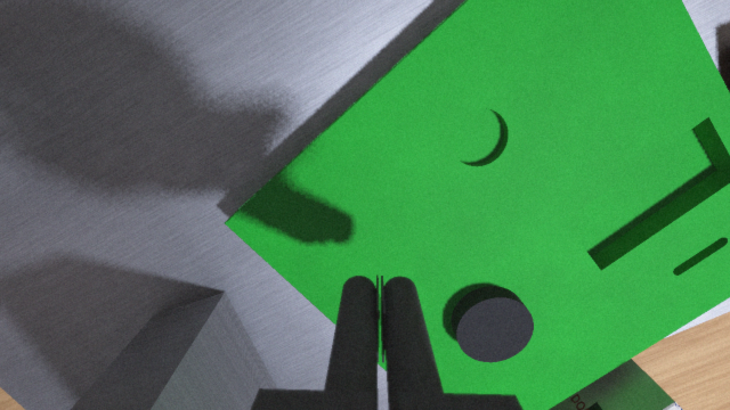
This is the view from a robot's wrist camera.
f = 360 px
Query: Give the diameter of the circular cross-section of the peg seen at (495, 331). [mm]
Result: 41
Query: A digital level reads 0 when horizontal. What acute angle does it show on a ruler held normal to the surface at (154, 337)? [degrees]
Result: 0
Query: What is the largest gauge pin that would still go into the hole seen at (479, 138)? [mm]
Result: 27
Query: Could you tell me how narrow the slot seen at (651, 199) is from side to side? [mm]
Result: 38
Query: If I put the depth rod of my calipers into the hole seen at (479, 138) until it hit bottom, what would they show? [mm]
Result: 5
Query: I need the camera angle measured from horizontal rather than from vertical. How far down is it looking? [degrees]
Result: 72
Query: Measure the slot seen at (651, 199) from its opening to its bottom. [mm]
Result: 12
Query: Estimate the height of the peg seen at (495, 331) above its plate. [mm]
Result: 11
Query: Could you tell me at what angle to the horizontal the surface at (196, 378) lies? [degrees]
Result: 90
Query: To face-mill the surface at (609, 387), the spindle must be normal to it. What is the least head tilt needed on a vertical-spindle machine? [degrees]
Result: 90
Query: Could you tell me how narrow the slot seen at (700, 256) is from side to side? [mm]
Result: 6
